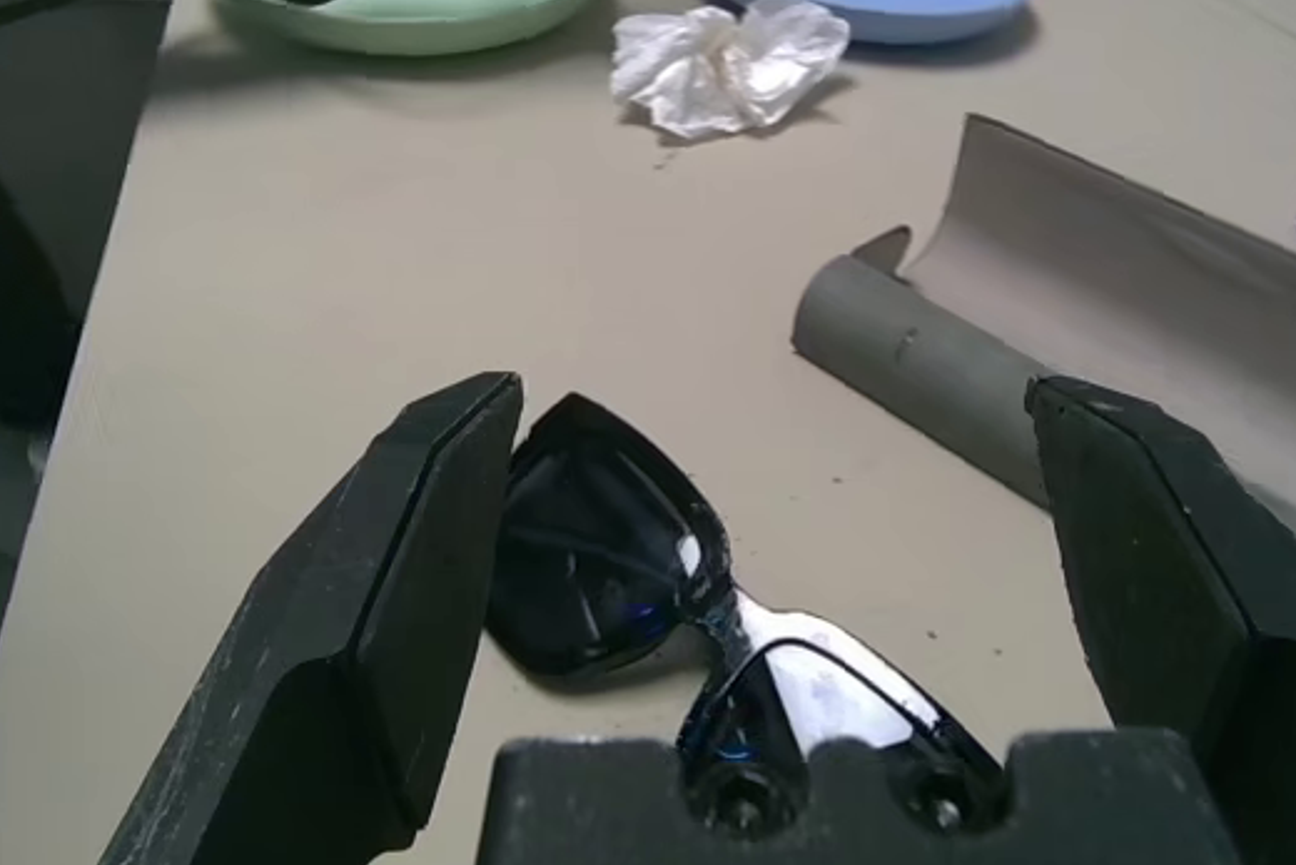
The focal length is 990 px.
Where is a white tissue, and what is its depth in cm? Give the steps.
Pixel: (704, 73)
Endpoints: (723, 10), (741, 131)
Span in the image = √((741 − 723)² + (131 − 10)²) = 122 px
Physical span ≈ 4.8 cm
Distance from the camera = focal length × physical span / span in the image = 990 × 4.8 / 122 = 39.0 cm
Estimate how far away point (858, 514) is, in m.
0.245
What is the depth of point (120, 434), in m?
0.231
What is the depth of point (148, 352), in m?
0.253
